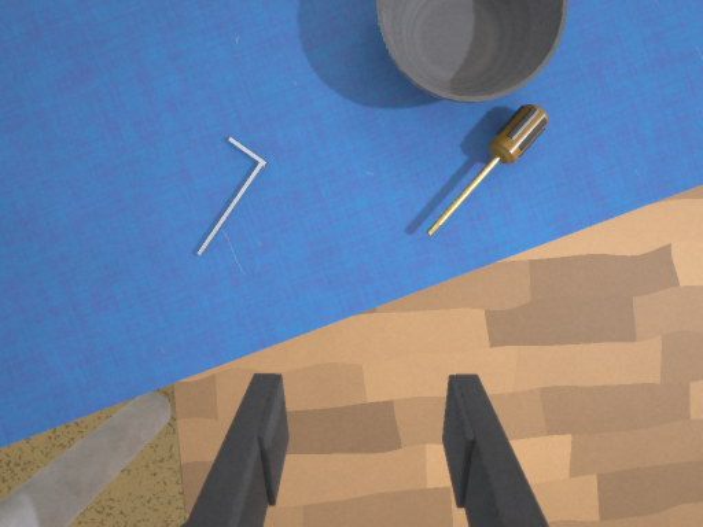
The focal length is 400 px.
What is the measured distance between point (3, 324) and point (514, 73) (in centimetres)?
39.5

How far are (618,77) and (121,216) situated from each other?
37.2 centimetres

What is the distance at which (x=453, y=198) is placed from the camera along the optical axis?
0.963 ft

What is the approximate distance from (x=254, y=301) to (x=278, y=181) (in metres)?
0.088

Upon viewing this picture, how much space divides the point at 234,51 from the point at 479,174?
0.193 m

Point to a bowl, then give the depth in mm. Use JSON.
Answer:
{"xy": [471, 44], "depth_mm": 285}

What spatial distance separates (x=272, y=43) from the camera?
0.933 ft

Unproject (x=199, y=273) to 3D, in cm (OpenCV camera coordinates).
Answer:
(-10.9, 0.7, 29.0)

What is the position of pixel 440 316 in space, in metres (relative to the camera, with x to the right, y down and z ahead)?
(0.066, 0.039, 0.299)

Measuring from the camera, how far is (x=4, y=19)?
27.8 cm

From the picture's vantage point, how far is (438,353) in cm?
30.0

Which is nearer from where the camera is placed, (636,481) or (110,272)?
(110,272)

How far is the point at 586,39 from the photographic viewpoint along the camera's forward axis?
292mm

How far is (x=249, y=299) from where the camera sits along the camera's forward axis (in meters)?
0.292

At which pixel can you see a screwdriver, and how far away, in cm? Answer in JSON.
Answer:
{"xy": [503, 150], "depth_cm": 27.3}

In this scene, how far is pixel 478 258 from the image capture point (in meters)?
0.296

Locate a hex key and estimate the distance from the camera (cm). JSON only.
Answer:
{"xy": [239, 194], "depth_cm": 28.4}

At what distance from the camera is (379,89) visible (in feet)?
0.946
